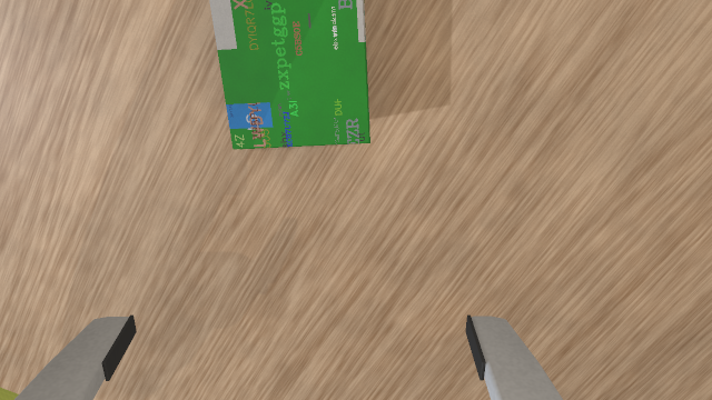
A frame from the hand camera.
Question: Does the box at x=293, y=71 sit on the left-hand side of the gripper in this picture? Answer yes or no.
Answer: yes

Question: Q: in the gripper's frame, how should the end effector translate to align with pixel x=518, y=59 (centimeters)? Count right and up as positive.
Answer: [11.3, 0.7]

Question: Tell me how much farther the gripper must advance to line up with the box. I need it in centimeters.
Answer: 21.4

